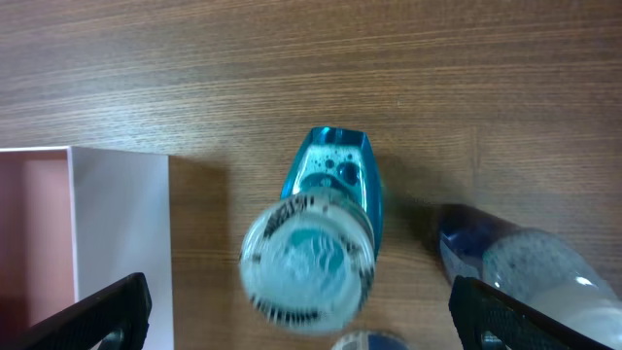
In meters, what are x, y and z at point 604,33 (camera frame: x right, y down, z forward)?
(0.205, -0.097, 0.216)

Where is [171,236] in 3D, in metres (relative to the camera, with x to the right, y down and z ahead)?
(-0.115, 0.053, 0.264)

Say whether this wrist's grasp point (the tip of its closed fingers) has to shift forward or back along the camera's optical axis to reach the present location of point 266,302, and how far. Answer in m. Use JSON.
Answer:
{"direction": "back", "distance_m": 0.025}

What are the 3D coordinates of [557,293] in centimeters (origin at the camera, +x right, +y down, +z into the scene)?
(9.3, 4.4, 11.6)

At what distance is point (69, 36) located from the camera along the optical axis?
0.28 metres

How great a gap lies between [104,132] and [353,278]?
0.29 metres

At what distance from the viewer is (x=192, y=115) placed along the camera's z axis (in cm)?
26.2

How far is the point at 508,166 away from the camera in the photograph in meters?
0.23

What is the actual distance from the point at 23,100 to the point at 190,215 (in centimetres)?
19.4

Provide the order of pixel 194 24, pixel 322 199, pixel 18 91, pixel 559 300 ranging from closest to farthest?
pixel 322 199 < pixel 559 300 < pixel 194 24 < pixel 18 91

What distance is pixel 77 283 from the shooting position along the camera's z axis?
0.17 meters

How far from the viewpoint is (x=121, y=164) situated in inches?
8.28

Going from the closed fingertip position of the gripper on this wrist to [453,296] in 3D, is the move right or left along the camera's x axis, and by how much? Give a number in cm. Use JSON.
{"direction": "right", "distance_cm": 4.5}

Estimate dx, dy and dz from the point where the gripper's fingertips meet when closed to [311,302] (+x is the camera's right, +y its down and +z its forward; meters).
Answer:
(0.001, -0.007, -0.026)

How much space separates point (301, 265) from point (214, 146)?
209 millimetres

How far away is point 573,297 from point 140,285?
14.5 centimetres

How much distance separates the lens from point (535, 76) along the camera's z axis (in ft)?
0.73

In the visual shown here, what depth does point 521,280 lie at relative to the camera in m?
0.13

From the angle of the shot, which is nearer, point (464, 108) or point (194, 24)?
point (464, 108)

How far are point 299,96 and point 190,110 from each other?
9.2 cm

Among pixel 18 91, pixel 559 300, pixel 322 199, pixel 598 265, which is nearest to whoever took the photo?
pixel 322 199

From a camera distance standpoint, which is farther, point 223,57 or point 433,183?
point 223,57

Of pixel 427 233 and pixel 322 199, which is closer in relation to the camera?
pixel 322 199

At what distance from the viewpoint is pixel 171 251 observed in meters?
0.26

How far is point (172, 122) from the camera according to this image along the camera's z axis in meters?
0.27

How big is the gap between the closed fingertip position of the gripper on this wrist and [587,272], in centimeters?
11.4
